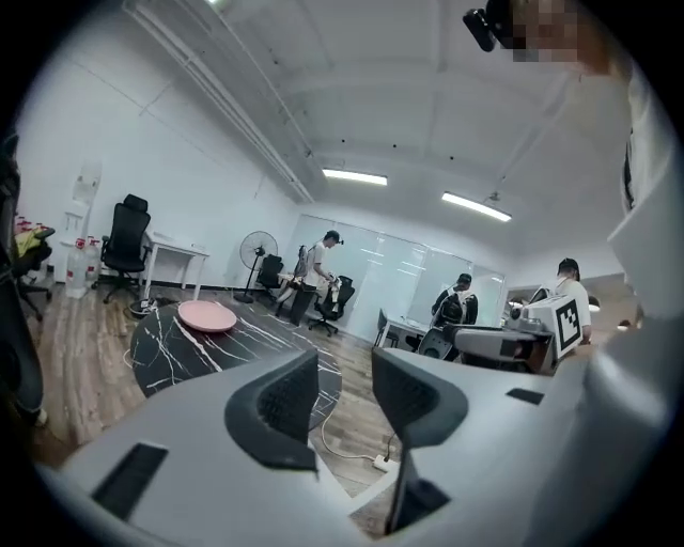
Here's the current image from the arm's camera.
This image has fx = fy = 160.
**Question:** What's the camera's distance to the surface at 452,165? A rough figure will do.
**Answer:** Roughly 7 feet

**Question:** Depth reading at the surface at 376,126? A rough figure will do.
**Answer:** Roughly 7 feet

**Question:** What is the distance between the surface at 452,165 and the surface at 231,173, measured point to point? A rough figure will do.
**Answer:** Roughly 13 feet

